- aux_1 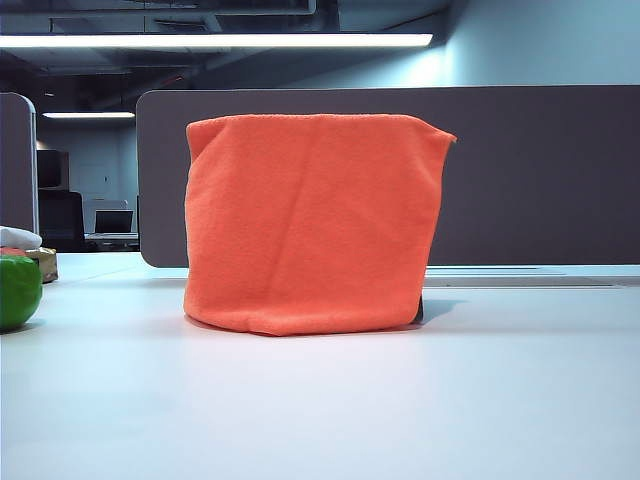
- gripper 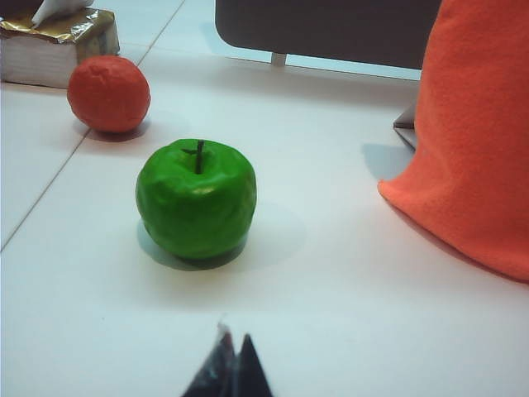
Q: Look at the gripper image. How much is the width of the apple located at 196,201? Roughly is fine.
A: approximately 78 mm
